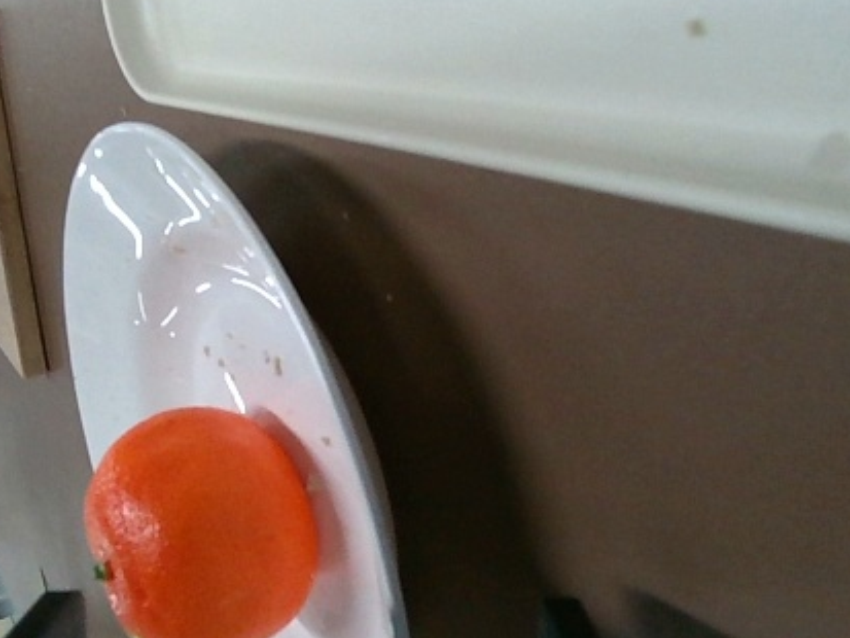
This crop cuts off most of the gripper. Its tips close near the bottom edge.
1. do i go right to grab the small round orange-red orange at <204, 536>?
no
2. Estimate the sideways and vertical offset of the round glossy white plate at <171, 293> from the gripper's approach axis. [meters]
0.057 m to the left, 0.058 m up
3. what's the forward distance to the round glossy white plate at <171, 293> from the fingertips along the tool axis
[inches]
4.8 in
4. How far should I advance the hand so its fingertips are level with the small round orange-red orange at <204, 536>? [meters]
0.052 m
